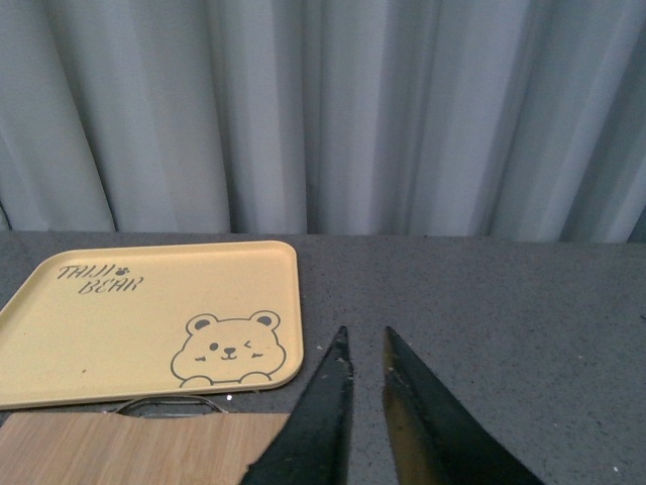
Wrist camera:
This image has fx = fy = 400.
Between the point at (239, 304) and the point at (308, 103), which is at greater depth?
The point at (308, 103)
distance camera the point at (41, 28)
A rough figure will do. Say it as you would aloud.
Forty-three centimetres
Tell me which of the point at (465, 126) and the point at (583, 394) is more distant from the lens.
The point at (465, 126)
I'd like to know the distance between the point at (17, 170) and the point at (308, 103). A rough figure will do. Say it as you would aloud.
Thirty-eight centimetres
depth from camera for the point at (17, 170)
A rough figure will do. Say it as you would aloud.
Fifty-one centimetres
